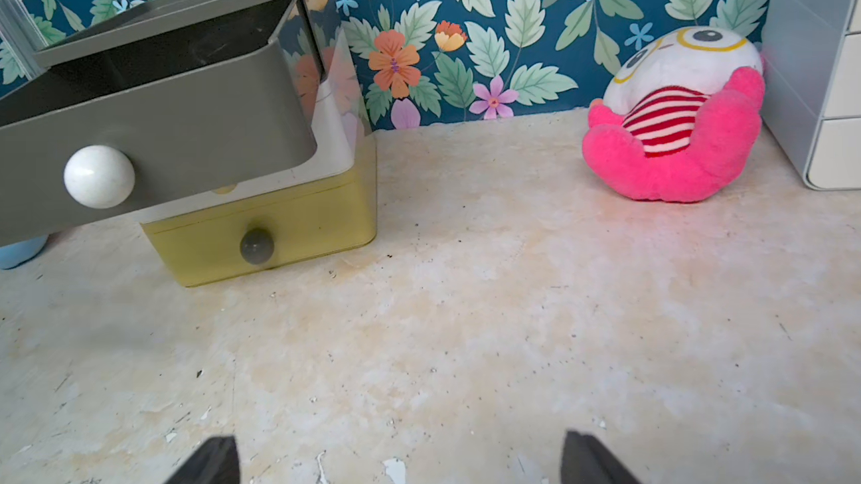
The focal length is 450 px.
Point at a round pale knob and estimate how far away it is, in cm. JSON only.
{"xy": [98, 167], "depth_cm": 21.3}
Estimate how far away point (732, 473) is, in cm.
20.8
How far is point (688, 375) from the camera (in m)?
0.248
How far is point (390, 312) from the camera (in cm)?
34.0
